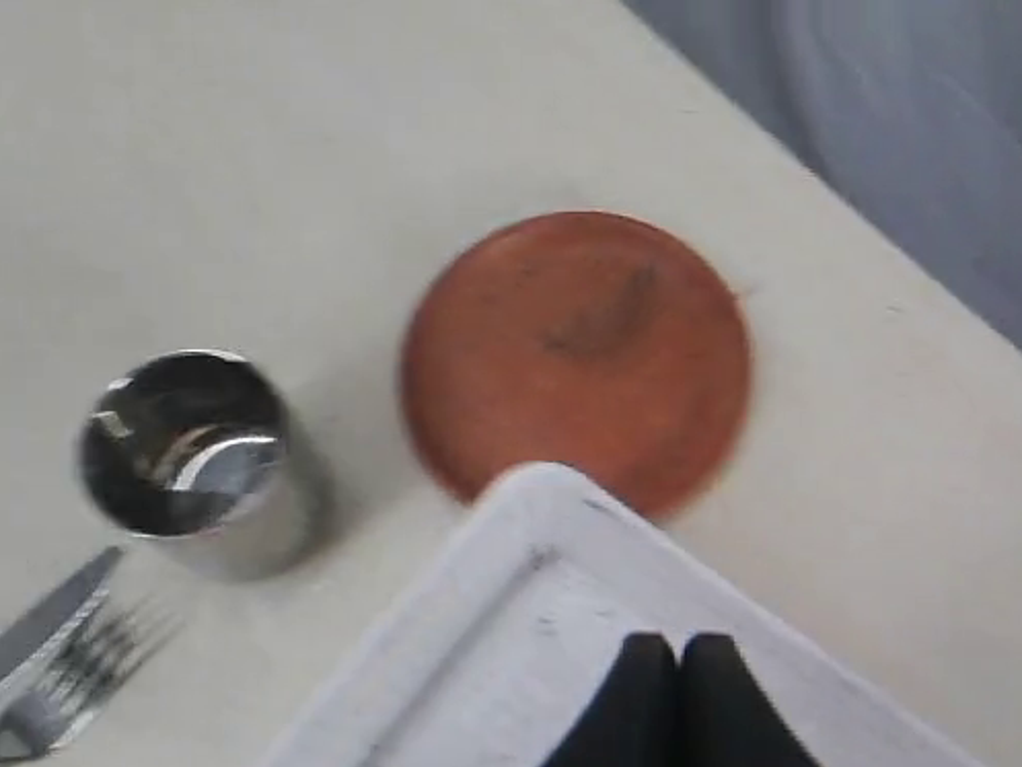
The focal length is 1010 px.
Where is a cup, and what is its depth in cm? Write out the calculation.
Position in the image: (196, 461)
Edge pixels: (140, 368), (260, 576)
Span in pixels = sqrt((260 - 140)^2 + (576 - 368)^2) = 240 px
True span: about 9.1 cm
Depth = focal length * true span / span in pixels = 1010 * 9.1 / 240 = 38.3 cm
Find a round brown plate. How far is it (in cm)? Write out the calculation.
Position in the image: (576, 340)
Edge pixels: (406, 344), (750, 375)
Span in pixels = sqrt((750 - 406)^2 + (375 - 344)^2) = 345 px
True span: about 14.5 cm
Depth = focal length * true span / span in pixels = 1010 * 14.5 / 345 = 42.4 cm
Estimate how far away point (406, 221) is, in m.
0.454
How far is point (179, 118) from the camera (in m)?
0.460
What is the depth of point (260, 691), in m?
0.389
